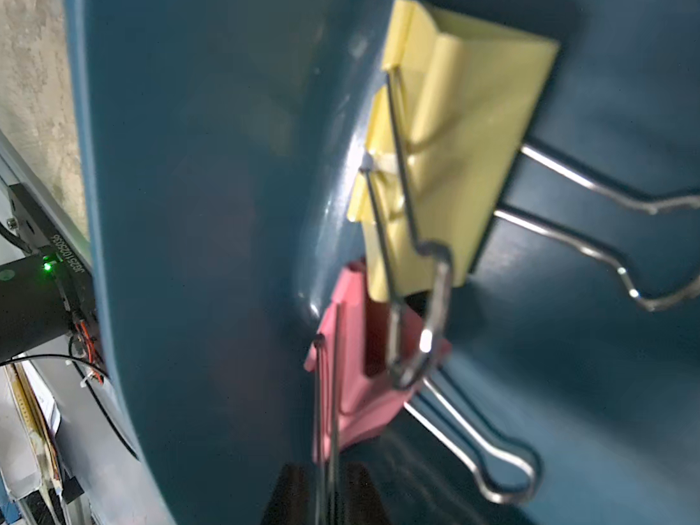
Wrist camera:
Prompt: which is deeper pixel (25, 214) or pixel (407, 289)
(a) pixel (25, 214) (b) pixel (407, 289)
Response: (a)

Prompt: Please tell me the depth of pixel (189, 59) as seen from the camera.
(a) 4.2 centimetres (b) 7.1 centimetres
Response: (b)

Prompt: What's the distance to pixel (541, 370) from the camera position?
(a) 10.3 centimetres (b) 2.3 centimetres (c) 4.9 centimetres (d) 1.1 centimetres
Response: (a)

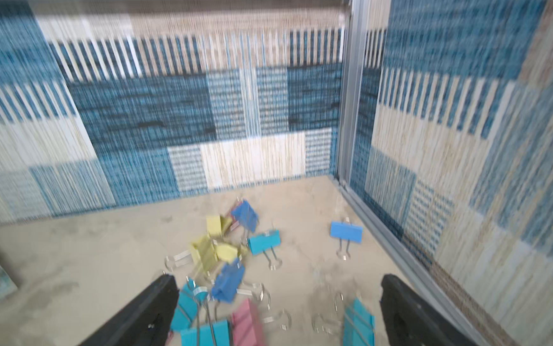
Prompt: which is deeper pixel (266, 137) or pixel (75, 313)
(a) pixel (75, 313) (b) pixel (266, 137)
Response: (b)

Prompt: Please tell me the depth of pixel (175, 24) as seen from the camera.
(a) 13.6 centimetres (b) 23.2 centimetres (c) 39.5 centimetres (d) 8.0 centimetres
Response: (c)

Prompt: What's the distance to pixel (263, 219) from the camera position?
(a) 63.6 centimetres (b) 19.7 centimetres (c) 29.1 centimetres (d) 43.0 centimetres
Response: (d)

